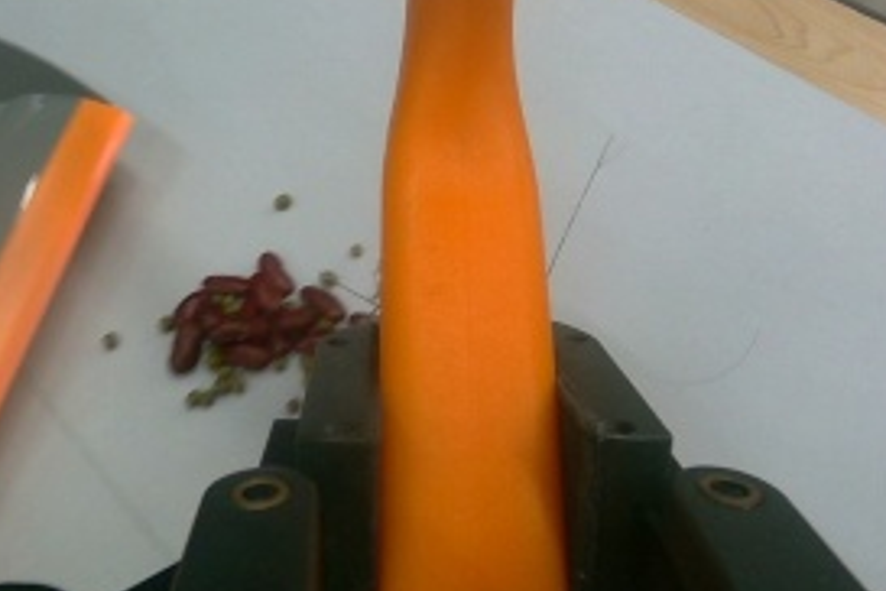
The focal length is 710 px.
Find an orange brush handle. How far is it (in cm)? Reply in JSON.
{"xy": [472, 540], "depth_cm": 8.0}
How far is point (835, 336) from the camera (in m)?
0.224
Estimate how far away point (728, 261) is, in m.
0.239
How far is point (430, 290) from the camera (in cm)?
9.2
